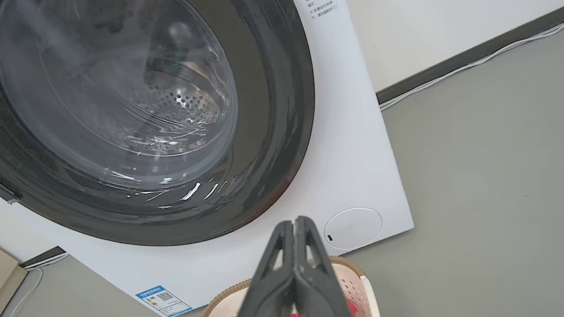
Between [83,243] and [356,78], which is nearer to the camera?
[356,78]

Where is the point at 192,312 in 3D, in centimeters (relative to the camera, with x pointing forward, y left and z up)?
(70.5, 20.6, -35.6)

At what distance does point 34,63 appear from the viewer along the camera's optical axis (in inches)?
15.75

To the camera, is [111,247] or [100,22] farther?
[111,247]

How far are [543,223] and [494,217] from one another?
71 millimetres

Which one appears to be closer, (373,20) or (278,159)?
(278,159)

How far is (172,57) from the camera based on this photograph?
1.379 feet

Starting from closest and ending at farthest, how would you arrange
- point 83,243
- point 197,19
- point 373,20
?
point 197,19 → point 83,243 → point 373,20

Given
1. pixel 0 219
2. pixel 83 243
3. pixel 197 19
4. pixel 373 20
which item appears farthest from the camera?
pixel 0 219

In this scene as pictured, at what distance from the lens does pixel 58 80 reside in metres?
0.42

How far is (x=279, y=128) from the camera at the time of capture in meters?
0.41

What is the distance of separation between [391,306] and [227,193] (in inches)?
12.97

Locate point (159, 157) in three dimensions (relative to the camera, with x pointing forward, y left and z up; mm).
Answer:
(494, 192, 1)

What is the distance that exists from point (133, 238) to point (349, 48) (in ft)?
1.45

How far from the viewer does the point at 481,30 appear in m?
0.82

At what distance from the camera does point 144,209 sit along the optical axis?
0.50 meters

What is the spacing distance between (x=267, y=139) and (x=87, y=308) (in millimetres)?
872

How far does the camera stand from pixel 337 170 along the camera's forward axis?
500mm

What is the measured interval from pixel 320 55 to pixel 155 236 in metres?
0.39

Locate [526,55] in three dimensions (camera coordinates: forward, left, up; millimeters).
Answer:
(796, -642, 271)

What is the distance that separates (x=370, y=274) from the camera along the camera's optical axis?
1.841 feet

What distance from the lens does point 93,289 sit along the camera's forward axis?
95.5 centimetres

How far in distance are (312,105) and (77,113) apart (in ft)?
1.11
